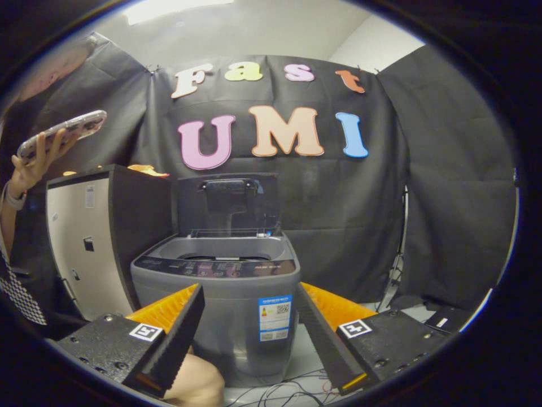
Q1. In terms of distance to the camera, which is greater: the surface at (x=364, y=330) or the surface at (x=327, y=165)?
A1. surface at (x=327, y=165)

Q2. Between the surface at (x=364, y=330) and the surface at (x=327, y=165), how far is it, in m?
A2. 0.891

Q3. How far does the camera sit from the surface at (x=201, y=97), in m?
A3. 0.836

Q4. Depth estimate for the surface at (x=329, y=212), please. Use m.
A4. 0.876

Q5. What's the camera depth reading for the surface at (x=288, y=223), in m?
A5. 0.872

Q6. what depth is the surface at (x=161, y=144) at
Use m.
A6. 0.839

Q7. How far would I have to move to get from the surface at (x=201, y=97) to the surface at (x=173, y=81) in a straight line, in m?
A7. 0.328

Q8. Depth to the surface at (x=173, y=81), please. Use m.
A8. 0.826

